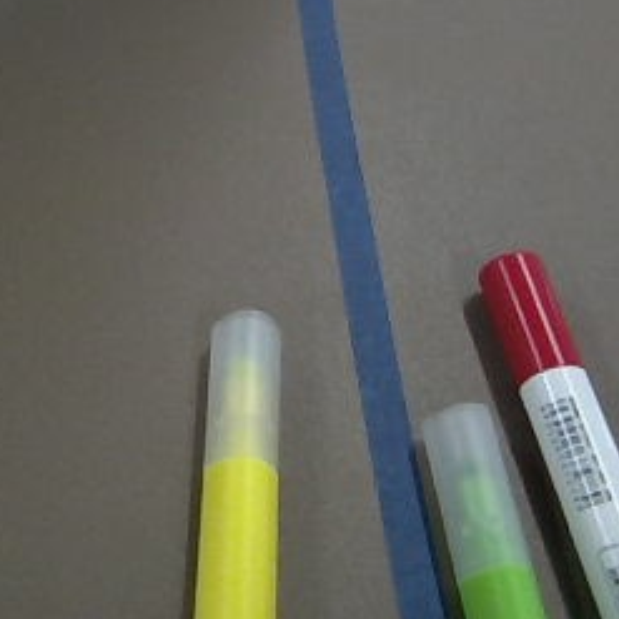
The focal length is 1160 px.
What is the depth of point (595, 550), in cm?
23.3
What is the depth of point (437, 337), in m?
0.273
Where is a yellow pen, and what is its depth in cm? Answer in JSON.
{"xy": [236, 572], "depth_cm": 22.7}
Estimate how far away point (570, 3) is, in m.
0.345
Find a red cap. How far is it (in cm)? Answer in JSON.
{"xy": [530, 327], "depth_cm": 26.3}
